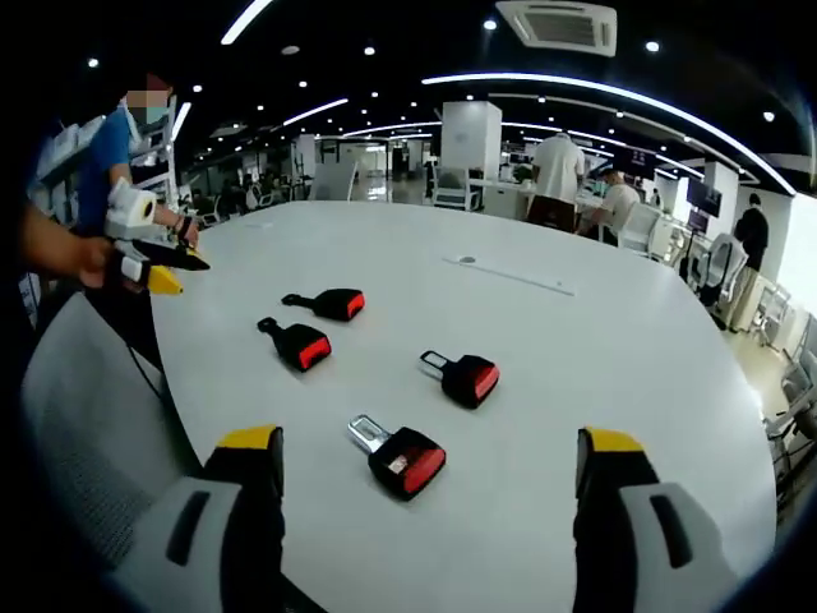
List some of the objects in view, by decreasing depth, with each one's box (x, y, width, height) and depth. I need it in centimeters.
- white office chair: [245, 185, 17, 26], 416.4 cm
- white office chair: [198, 195, 24, 34], 371.3 cm
- white office chair: [433, 166, 46, 45], 290.9 cm
- white office chair: [618, 203, 42, 54], 180.1 cm
- white office chair: [309, 162, 48, 39], 160.3 cm
- black seat belt buckle: [282, 289, 83, 33], 37.9 cm
- black seat belt buckle: [258, 318, 74, 54], 29.0 cm
- black seat belt buckle: [420, 350, 79, 59], 25.5 cm
- black seat belt buckle: [349, 415, 98, 86], 17.9 cm

